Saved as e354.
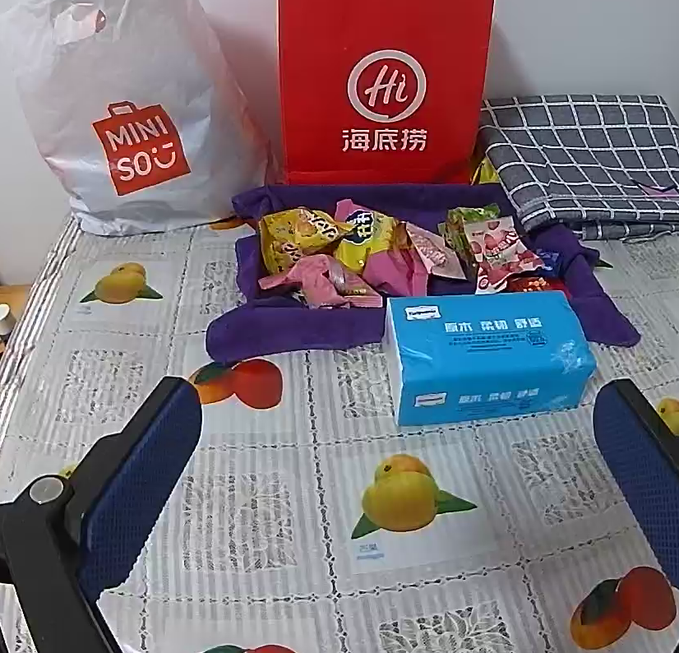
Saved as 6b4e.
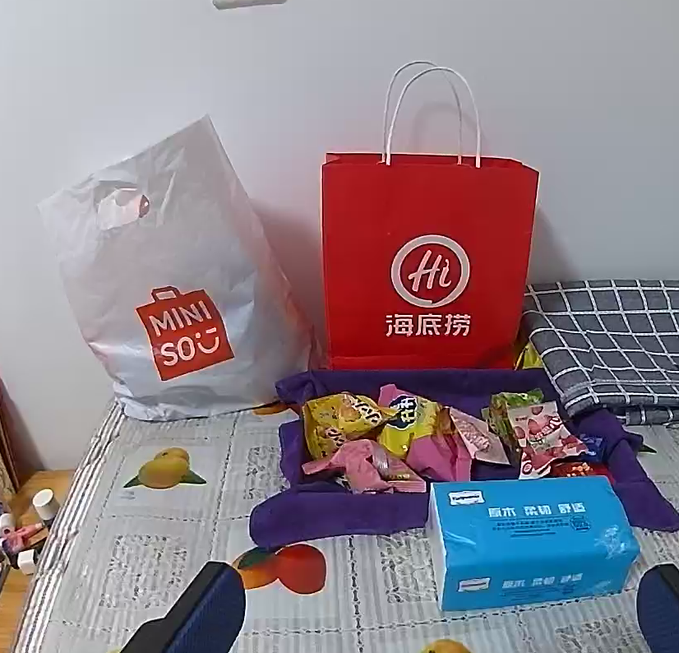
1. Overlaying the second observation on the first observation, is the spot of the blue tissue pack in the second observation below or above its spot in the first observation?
below
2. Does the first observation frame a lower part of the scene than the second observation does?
yes
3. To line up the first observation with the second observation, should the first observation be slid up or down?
down
